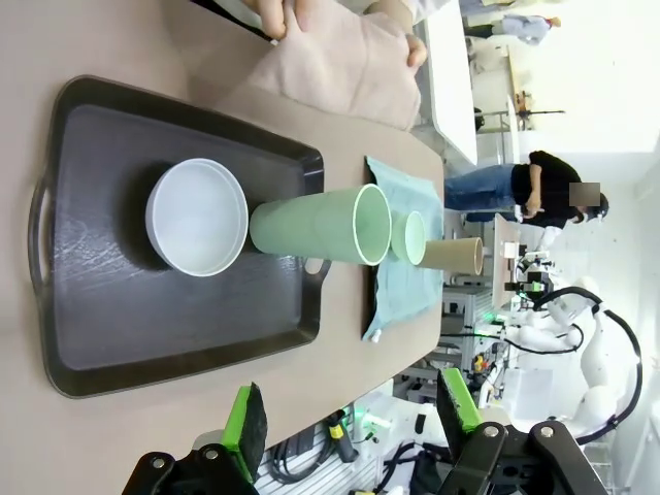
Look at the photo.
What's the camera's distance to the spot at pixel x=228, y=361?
465 millimeters
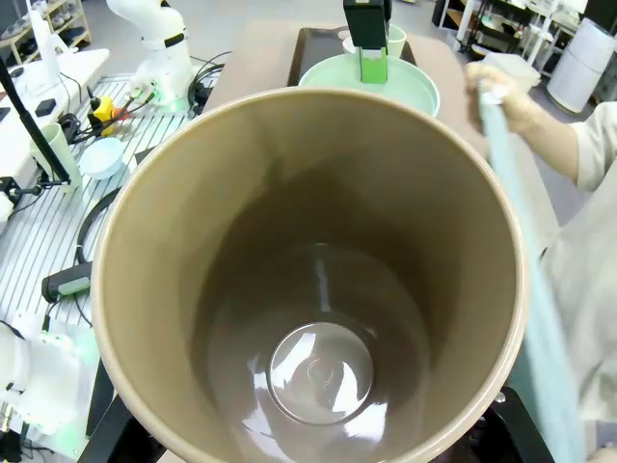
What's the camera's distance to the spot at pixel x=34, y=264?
586 millimeters
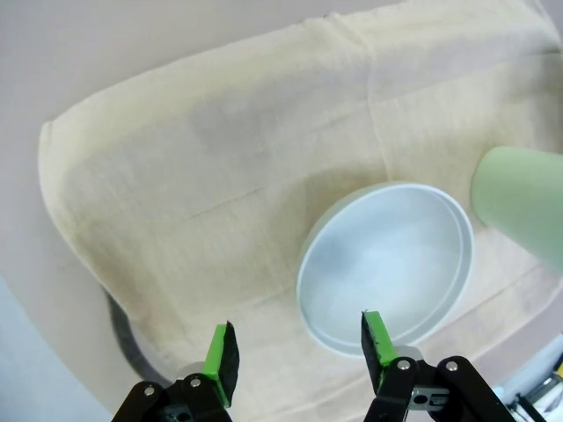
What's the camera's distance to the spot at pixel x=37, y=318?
184 millimeters
